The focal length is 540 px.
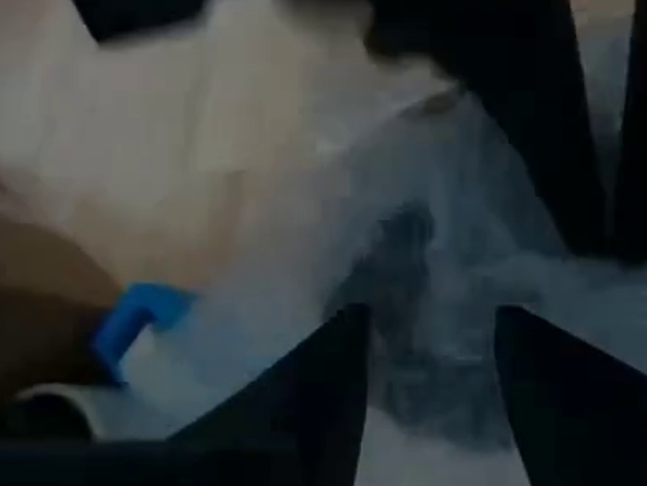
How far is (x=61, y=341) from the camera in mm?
254

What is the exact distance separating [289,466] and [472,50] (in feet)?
0.220

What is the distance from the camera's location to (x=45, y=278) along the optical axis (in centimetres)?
26.2

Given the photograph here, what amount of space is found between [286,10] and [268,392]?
33.0cm

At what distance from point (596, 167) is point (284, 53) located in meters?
0.272

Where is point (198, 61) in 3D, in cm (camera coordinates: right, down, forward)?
(-8.3, -12.2, 37.0)

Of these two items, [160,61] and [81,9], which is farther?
[160,61]

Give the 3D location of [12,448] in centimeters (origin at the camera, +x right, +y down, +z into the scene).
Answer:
(-2.0, 1.3, 3.7)

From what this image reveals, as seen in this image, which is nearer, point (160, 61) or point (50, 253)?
point (50, 253)

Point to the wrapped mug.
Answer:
(418,338)

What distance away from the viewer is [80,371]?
269 mm

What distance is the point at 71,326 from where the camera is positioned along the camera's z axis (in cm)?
25.6

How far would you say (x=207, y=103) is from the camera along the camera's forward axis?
0.355 m

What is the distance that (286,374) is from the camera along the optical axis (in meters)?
0.075

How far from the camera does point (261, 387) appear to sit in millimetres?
71

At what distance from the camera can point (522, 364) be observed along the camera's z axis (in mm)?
86

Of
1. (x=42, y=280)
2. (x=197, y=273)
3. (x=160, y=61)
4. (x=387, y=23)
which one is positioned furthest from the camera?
(x=160, y=61)

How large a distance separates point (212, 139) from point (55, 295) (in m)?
0.138
